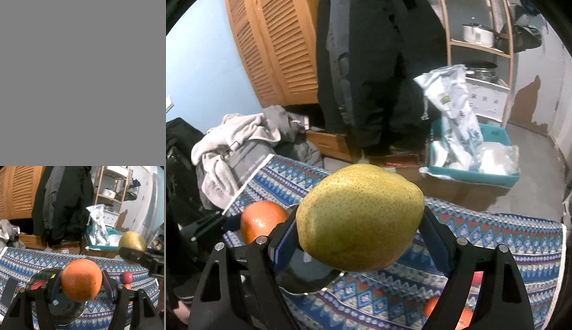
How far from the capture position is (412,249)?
0.982ft

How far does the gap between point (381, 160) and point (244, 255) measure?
81.3cm

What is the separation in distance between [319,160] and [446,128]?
32.65 inches

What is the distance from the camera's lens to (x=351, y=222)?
80 mm

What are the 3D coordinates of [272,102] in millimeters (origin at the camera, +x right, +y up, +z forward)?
(-659, 439, 913)

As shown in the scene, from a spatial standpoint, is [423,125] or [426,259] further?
[423,125]

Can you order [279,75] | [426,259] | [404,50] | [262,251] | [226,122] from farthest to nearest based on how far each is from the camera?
[279,75]
[226,122]
[404,50]
[426,259]
[262,251]

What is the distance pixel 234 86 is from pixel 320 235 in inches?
51.63

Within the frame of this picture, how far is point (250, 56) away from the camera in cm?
65.7

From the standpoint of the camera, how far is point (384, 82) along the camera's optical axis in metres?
0.468

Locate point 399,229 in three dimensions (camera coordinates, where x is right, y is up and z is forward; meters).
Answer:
(0.017, -0.036, 0.085)

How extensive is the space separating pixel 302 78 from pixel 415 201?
32.61 inches

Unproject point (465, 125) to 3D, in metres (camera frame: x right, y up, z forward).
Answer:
(0.340, 0.138, 0.486)

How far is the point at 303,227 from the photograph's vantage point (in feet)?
0.275

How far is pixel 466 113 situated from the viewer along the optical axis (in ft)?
1.655

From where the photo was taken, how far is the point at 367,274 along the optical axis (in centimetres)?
26.3

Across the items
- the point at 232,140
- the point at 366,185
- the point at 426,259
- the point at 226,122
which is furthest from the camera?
the point at 226,122

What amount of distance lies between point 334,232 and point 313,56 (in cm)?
74.0

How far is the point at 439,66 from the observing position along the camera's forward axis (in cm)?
48.8

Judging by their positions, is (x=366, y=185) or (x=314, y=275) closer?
(x=366, y=185)

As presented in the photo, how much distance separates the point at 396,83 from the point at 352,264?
0.558 metres

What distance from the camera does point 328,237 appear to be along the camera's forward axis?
79mm

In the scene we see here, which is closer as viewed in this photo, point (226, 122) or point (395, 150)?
point (226, 122)
